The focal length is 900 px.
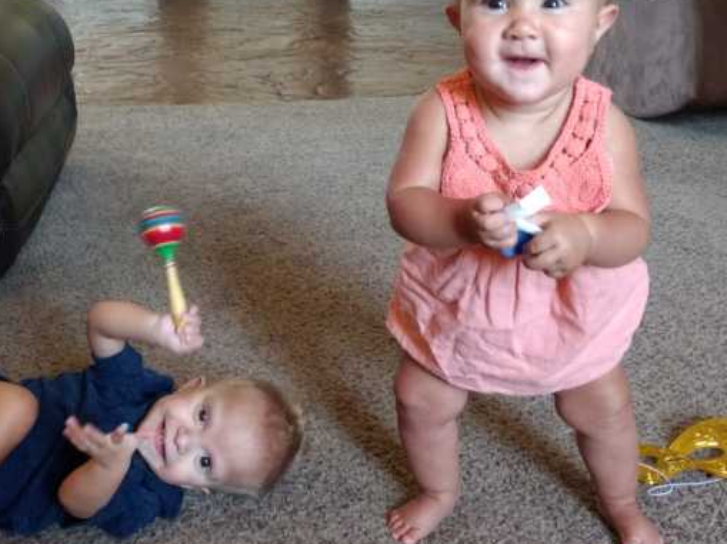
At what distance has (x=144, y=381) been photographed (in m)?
1.00

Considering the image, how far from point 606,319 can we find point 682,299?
693 millimetres

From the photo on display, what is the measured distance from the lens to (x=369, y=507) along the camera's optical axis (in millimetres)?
1030

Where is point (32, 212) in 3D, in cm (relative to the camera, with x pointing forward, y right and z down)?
(161, -60, -11)

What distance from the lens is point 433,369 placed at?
3.09 feet

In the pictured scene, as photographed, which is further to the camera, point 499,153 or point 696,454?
point 696,454

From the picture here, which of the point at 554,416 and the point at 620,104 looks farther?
the point at 620,104

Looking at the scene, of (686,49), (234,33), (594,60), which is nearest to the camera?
(686,49)

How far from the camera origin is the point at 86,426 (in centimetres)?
88

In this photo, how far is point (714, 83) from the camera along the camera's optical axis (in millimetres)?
2408

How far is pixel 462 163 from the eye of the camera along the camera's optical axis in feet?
2.89

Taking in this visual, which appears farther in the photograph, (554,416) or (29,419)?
(554,416)

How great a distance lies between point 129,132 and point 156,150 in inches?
8.6

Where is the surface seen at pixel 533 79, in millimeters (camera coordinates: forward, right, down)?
(808, 150, -171)

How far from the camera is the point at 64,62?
2054 millimetres

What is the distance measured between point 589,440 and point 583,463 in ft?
0.51

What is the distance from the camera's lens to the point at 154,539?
3.17 ft

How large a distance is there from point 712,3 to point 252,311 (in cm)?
157

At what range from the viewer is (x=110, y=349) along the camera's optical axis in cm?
98

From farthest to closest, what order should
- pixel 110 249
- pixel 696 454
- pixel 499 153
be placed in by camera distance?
pixel 110 249 → pixel 696 454 → pixel 499 153

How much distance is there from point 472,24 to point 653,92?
1.90 metres

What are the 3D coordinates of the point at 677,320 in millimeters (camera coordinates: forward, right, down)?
(1463, 502, 78)

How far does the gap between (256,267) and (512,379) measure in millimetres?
835
